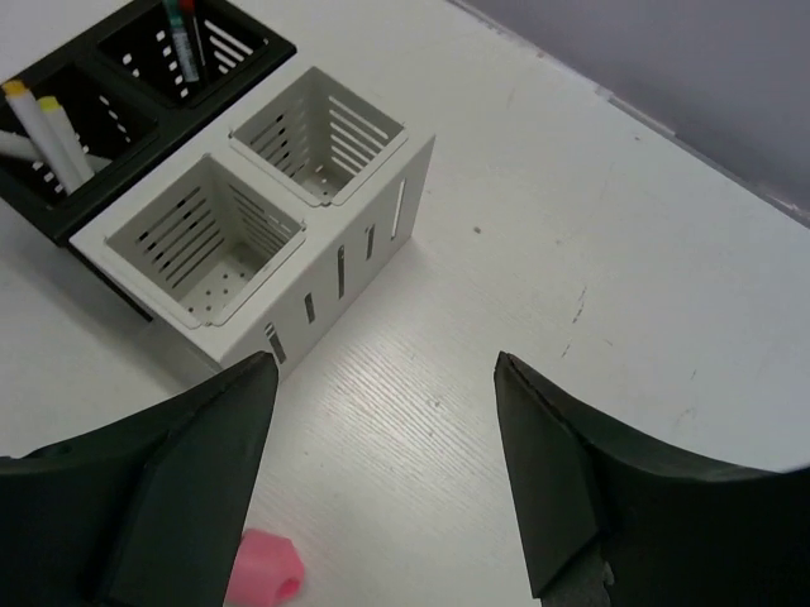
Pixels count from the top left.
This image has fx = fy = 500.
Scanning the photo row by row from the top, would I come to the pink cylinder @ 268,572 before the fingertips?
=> No.
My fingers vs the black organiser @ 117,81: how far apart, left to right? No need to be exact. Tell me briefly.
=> 17 cm left to line up with the black organiser @ 117,81.
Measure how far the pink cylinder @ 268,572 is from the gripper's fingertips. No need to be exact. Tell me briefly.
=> Estimated at 21 cm.
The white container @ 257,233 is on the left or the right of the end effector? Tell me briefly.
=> Looks like left.
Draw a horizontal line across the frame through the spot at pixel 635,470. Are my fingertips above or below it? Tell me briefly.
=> In the frame, the fingertips are above the spot at pixel 635,470.
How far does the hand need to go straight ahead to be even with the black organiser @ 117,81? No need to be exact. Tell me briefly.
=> It's 21 cm.
